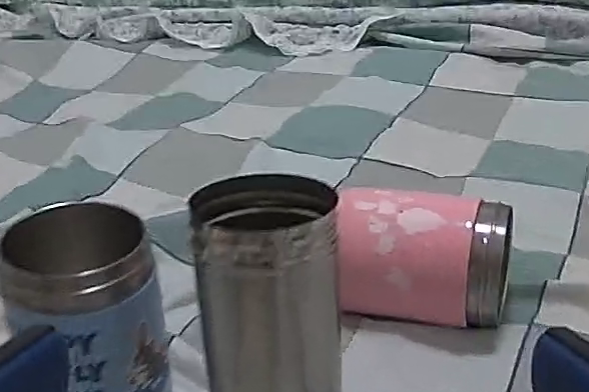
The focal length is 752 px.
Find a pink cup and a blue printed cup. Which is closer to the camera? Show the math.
Pink cup: pixel (422, 257), depth ~ 41.9 cm
Blue printed cup: pixel (91, 327), depth ~ 32.0 cm
Depths: 32.0 < 41.9
Closer to the camera: blue printed cup
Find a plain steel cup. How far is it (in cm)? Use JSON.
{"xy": [271, 337], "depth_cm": 29.8}
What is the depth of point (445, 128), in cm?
71.8
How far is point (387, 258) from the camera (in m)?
0.426
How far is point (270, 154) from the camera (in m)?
0.677
